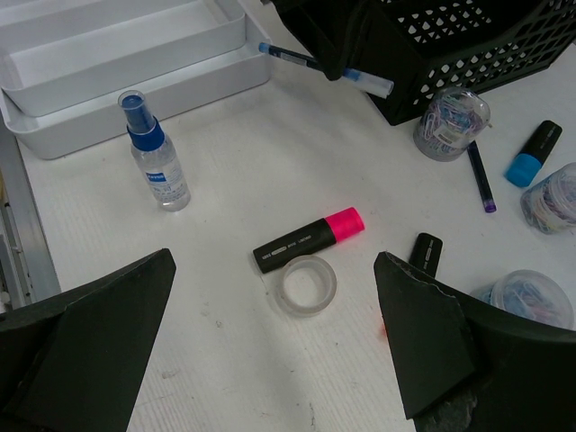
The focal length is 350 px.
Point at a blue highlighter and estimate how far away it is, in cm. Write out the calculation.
Position in the image: (526, 164)
Endpoints: (524, 146), (544, 160)
Size in pixels = √((544 - 524)² + (160 - 146)²) = 24 px
Actual size ≈ 2.6 cm
Depth = focal length · actual size / size in pixels = 350 · 2.6 / 24 = 37.9 cm
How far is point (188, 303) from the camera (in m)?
0.300
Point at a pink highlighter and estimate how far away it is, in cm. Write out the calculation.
Position in the image: (335, 229)
Endpoints: (257, 262), (360, 217)
Size in pixels = √((360 - 257)² + (262 - 217)²) = 112 px
Actual size ≈ 10.5 cm
Depth = focal length · actual size / size in pixels = 350 · 10.5 / 112 = 32.8 cm
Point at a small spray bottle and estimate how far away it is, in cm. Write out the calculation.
Position in the image: (155, 155)
Endpoints: (135, 159), (171, 141)
Size in pixels = √((171 - 135)² + (159 - 141)²) = 40 px
Actual size ≈ 3.0 cm
Depth = focal length · actual size / size in pixels = 350 · 3.0 / 40 = 26.2 cm
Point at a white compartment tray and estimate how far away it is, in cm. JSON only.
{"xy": [78, 53], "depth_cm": 40.3}
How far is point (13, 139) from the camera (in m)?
0.363
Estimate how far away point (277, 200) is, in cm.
34.9
